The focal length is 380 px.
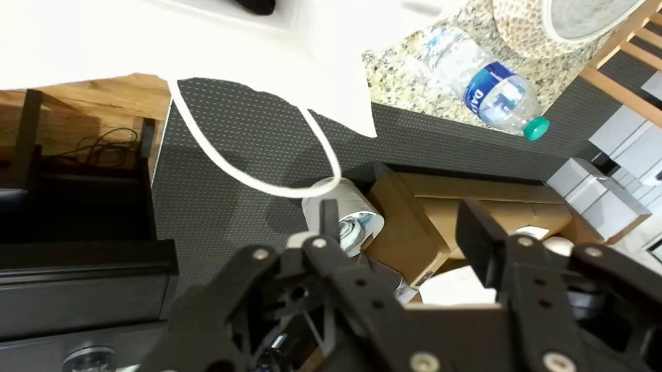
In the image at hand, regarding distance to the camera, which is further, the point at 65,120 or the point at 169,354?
the point at 65,120

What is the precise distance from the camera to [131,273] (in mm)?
1012

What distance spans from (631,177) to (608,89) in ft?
9.148

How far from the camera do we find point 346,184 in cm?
215.5

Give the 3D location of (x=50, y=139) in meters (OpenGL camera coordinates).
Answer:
(-1.058, 0.176, -1.421)

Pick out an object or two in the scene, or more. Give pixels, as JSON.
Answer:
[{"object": "loop handles", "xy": [248, 180]}]

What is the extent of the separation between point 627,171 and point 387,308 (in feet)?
12.323

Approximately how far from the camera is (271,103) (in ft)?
5.401

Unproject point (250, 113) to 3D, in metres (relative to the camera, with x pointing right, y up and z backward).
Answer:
(-0.360, 0.319, -1.648)

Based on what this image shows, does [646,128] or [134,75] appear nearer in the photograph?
[134,75]

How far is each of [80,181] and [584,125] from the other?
131.51 inches

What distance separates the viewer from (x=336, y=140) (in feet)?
6.334

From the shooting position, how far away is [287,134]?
70.91 inches

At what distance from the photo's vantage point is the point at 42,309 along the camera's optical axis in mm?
941

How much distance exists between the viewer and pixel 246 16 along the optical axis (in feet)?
1.254

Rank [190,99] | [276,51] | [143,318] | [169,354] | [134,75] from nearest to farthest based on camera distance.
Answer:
[169,354]
[276,51]
[143,318]
[134,75]
[190,99]

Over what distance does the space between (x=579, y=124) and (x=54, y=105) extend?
3.308 metres

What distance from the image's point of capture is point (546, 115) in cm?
263.4
